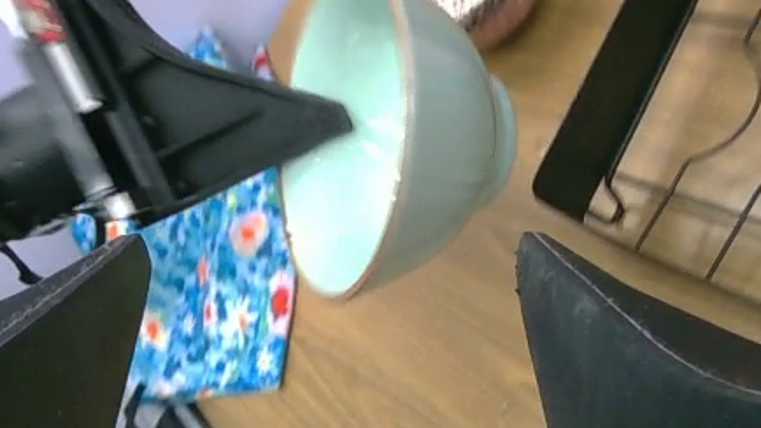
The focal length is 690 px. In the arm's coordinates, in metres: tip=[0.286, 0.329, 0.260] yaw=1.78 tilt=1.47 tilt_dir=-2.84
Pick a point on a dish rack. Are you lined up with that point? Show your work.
Dish rack: pixel (732, 141)
Where the gripper would land, going straight down: (722, 417)
Offset right in the picture ≈ 0.041 m
Offset up in the picture ≈ 0.122 m
Picture right, in the arm's axes = (cos(yaw), sin(yaw)) = (cos(1.78), sin(1.78)) = (-0.208, 0.978)
Picture up, in the arm's axes = (-sin(yaw), cos(yaw)) = (-0.978, -0.208)
Move = offset right × picture right + offset up × picture up = 0.041 × (-0.208, 0.978) + 0.122 × (-0.978, -0.208) = (-0.128, 0.015) m
New position = tip + move = (0.286, 0.329) + (-0.128, 0.015) = (0.158, 0.344) m
Length of the move = √((-0.128)² + 0.015²) = 0.129 m
Lined up (within 0.02 m)? 0.129 ≥ 0.02, so no
